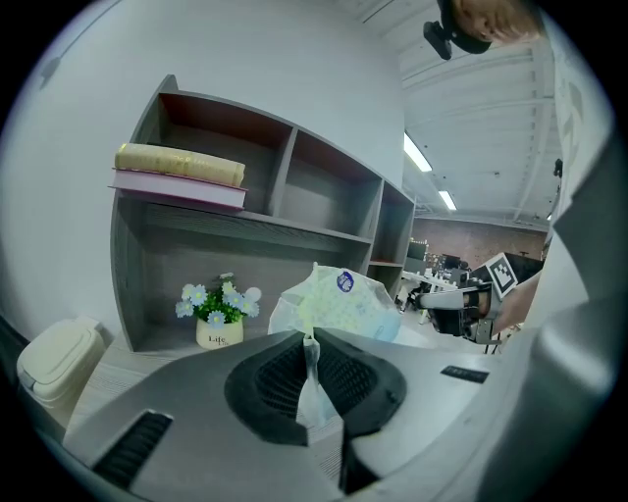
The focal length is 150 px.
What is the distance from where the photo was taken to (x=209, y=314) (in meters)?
0.255

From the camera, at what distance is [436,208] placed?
12.016ft

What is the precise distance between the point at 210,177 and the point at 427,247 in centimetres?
309.6

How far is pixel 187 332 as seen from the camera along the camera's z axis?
0.990 ft

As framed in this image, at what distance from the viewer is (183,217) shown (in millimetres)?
290

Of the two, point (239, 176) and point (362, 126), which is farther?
point (362, 126)

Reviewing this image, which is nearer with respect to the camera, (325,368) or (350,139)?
(325,368)

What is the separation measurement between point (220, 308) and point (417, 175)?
386.2cm

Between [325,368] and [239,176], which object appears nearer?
[325,368]

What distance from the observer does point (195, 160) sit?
0.169m

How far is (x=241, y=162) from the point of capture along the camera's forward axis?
13.44 inches

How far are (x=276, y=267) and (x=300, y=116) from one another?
0.506m

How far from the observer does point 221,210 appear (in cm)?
23.4

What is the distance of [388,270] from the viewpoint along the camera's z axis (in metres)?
0.653

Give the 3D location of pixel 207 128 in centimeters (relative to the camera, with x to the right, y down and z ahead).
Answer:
(-27.4, -31.5, 26.6)

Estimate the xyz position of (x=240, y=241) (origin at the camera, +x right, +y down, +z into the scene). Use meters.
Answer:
(-0.200, -0.025, 0.380)

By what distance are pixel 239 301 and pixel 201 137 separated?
1.403 feet

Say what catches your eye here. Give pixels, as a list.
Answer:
- blue round sticker (343, 281)
- pack (339, 307)
